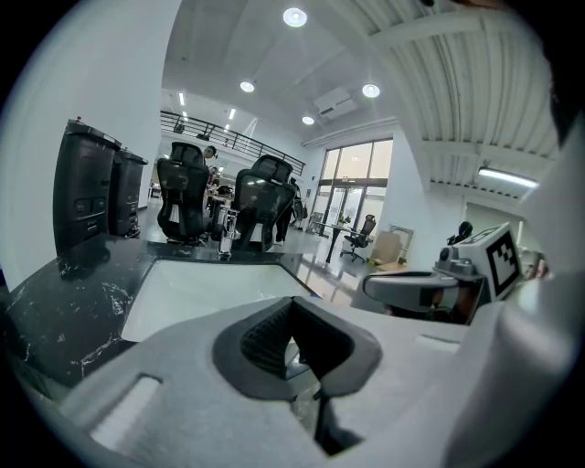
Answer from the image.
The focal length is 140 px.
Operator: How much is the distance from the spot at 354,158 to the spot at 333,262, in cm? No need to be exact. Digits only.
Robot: 460
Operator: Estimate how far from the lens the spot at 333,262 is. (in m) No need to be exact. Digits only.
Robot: 3.06
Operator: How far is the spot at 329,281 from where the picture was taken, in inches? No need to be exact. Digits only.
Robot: 21
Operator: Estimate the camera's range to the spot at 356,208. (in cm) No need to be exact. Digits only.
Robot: 495
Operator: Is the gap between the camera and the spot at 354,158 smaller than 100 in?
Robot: no
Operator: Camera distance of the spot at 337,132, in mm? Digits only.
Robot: 4793
